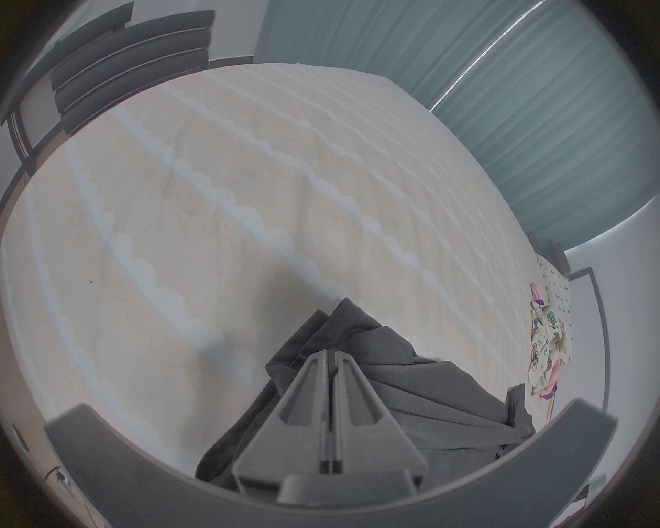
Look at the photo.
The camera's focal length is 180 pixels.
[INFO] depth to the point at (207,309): 92 millimeters
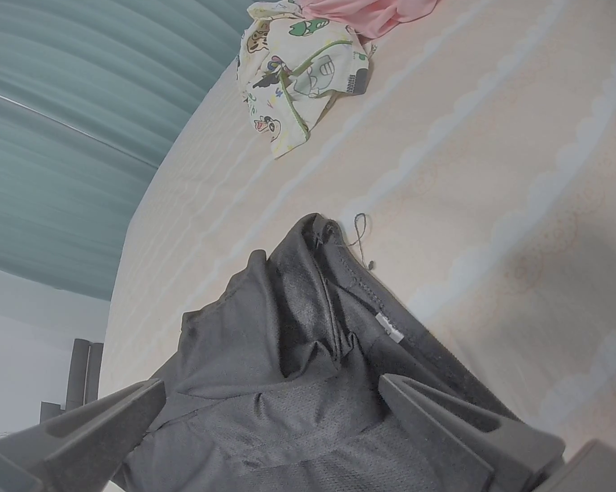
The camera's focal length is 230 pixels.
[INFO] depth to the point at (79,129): 945 millimeters
